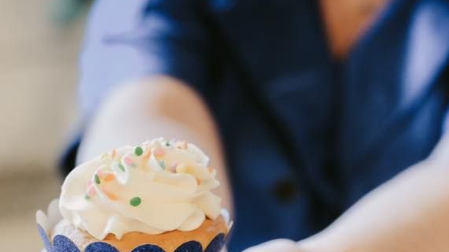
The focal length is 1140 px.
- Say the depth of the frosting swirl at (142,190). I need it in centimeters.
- Close to 42.2 cm.
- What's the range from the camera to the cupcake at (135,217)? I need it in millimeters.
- Around 419 mm.
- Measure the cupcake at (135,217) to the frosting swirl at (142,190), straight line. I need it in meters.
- About 0.011 m, straight-line.
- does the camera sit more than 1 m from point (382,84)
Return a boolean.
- false
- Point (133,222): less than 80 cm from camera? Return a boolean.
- true
